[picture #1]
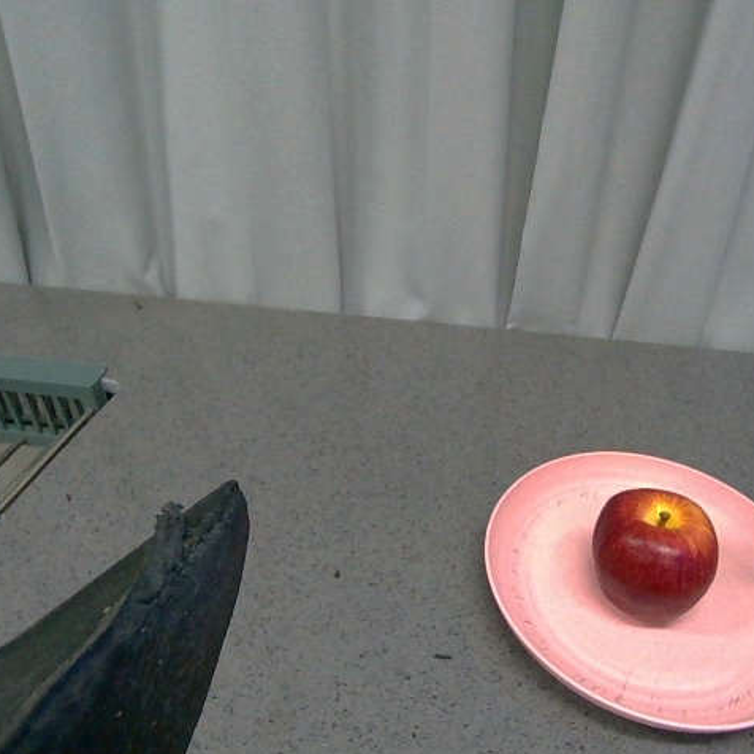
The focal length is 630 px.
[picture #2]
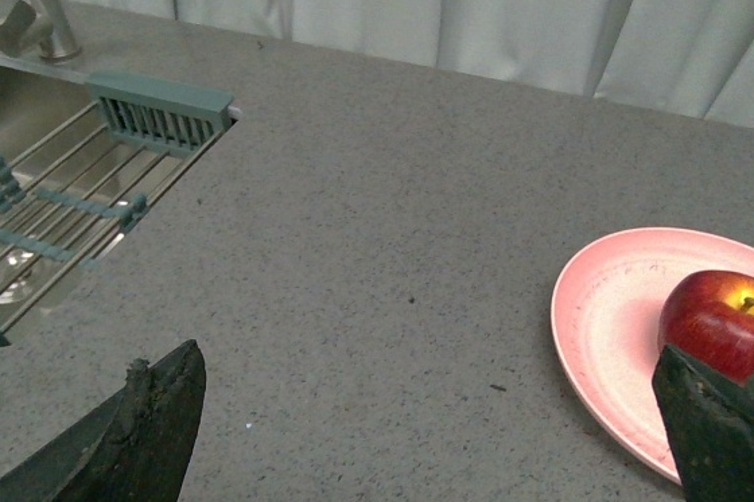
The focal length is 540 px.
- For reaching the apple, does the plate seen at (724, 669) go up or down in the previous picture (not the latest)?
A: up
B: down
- A
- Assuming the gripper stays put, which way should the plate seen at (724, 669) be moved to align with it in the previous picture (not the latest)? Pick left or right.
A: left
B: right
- A
